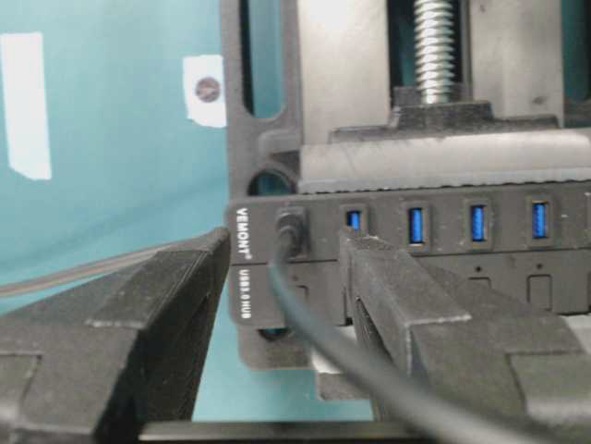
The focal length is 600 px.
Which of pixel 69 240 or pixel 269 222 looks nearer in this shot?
pixel 269 222

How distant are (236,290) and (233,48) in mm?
106

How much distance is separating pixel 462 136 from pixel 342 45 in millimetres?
59

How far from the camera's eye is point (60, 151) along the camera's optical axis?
26.2cm

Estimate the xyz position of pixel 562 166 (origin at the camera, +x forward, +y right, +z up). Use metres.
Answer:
(0.202, 0.091, 0.021)

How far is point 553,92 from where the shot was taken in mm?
226

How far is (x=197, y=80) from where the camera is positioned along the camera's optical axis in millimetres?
258

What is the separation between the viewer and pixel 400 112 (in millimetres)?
209

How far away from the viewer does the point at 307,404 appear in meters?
0.27

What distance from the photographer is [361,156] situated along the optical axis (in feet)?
0.67

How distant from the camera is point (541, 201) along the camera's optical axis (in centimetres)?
20.2

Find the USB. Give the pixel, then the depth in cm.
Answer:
(290,230), 18.9 cm

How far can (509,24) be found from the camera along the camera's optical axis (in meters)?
0.23

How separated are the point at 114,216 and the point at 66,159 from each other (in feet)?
0.11

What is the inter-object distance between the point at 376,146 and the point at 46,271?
0.16 meters

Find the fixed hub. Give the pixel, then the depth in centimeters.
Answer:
(563, 268), 20.4 centimeters

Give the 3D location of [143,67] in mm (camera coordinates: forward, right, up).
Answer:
(259, -64, 70)

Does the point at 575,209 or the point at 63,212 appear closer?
the point at 575,209

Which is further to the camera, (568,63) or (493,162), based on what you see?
(568,63)
